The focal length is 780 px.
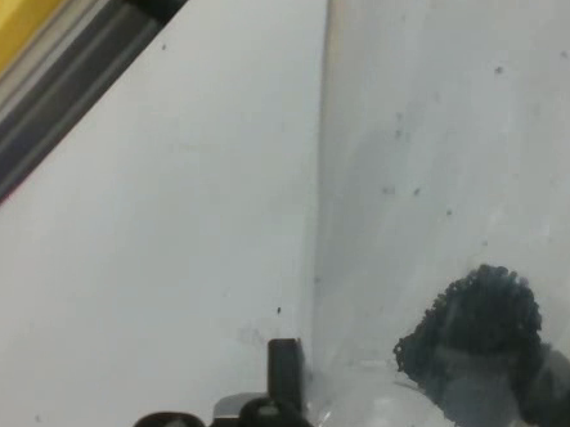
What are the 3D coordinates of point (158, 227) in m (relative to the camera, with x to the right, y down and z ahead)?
(-0.079, 0.008, 0.485)

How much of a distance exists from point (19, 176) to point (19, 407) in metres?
0.313

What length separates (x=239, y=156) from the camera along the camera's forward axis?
463 millimetres

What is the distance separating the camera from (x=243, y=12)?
504 mm

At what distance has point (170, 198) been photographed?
487 mm

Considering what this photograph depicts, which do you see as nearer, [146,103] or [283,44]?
[283,44]

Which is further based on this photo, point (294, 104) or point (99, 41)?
point (99, 41)

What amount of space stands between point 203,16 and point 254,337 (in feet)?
0.761

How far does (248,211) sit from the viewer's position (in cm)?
44.5

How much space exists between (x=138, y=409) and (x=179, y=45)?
24.3cm

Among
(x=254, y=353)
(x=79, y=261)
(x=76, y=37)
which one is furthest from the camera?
(x=76, y=37)

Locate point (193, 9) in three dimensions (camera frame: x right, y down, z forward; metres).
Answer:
(-0.062, -0.139, 0.535)

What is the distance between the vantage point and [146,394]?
1.457 ft

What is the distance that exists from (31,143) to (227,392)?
0.426 meters

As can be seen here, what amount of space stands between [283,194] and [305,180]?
1.6 cm

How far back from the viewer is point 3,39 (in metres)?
0.729

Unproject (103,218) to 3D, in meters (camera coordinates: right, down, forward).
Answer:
(-0.121, 0.003, 0.520)

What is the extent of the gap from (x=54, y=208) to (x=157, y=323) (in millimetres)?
147

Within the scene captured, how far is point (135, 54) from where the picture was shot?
0.719m

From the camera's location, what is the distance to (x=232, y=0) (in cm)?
51.4

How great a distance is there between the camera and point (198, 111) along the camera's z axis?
498 mm

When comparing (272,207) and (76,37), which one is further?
(76,37)

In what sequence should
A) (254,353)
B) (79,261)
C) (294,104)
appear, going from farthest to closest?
(79,261), (294,104), (254,353)
